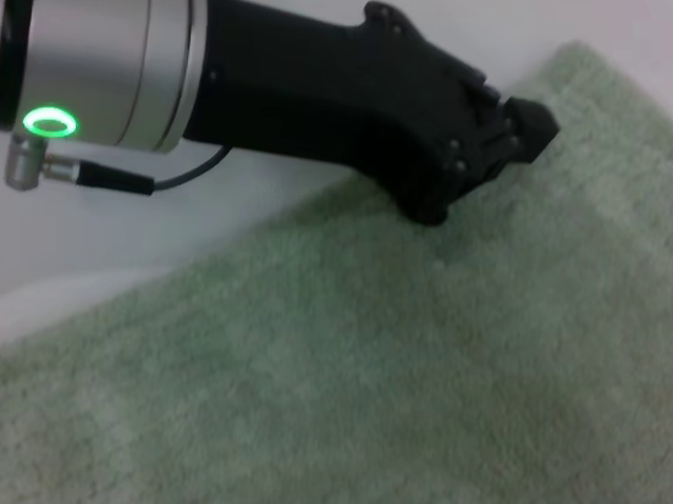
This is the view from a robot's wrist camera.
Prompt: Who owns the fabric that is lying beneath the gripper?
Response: The photo does not show who owns the fabric.

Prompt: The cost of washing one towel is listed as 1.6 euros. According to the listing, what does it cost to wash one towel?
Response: Washing one towel costs 1.6 euros.

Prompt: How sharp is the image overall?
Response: Somewhat blurry and soft.

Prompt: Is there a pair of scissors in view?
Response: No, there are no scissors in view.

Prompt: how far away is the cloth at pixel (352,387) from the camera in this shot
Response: 10.0in.

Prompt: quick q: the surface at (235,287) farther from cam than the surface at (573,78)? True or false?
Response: False.

